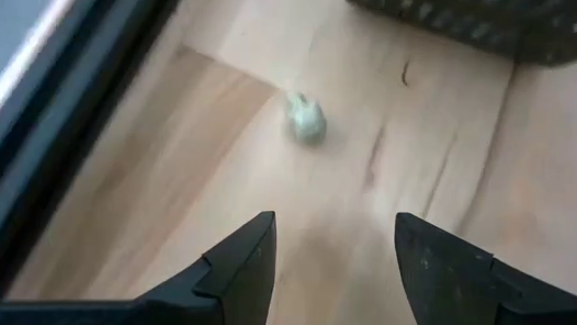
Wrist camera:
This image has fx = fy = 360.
Prompt: The stray pale skull trinket at (306, 118) — depth?
Response: 12.6 centimetres

Prompt: Give an estimate of the distance between the spot at (337, 1) and the stray pale skull trinket at (306, 118).
Response: 5.1 centimetres

Prompt: depth from camera for the spot at (285, 217)
Response: 12.2 centimetres

Prompt: How far would I have to move to get from the spot at (538, 108) to the spot at (35, 102) in a straight line?
Response: 17.4 centimetres

Prompt: quick check: the spot at (35, 102) or the spot at (337, 1) closer to cam?
Response: The spot at (35, 102)

